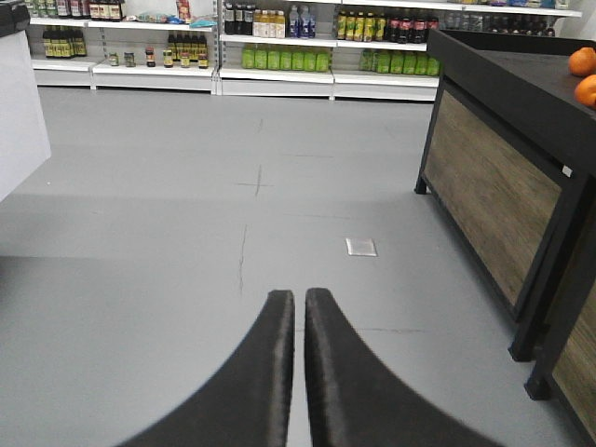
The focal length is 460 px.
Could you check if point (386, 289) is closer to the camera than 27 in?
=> No
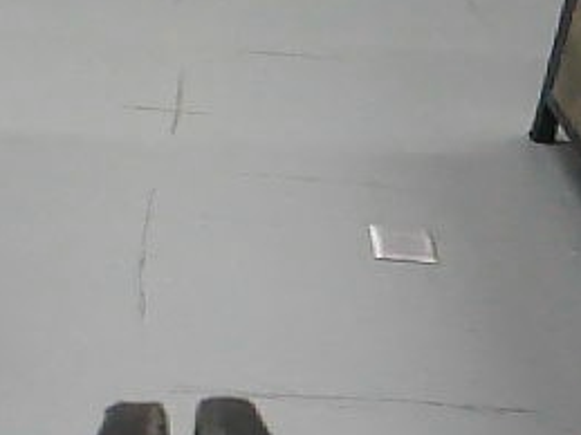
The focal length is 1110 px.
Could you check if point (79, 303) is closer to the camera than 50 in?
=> No
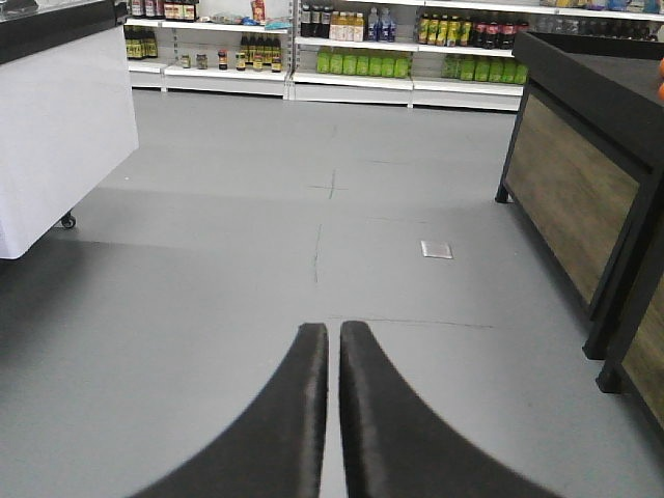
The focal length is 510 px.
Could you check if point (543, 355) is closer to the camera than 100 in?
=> Yes
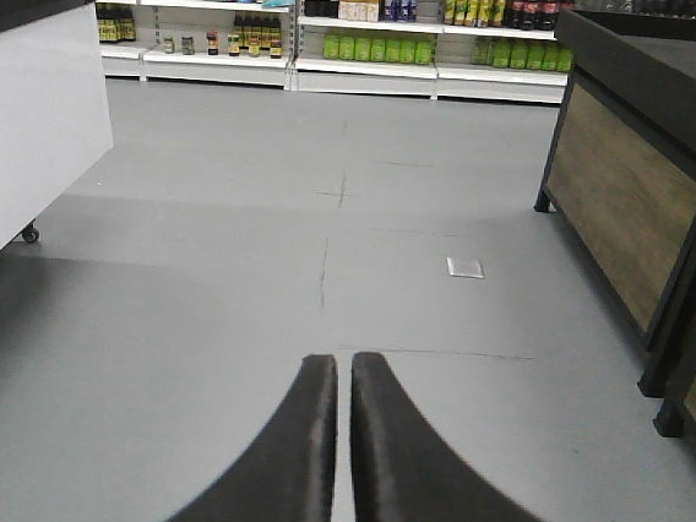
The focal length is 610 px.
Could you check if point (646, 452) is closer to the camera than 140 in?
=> Yes
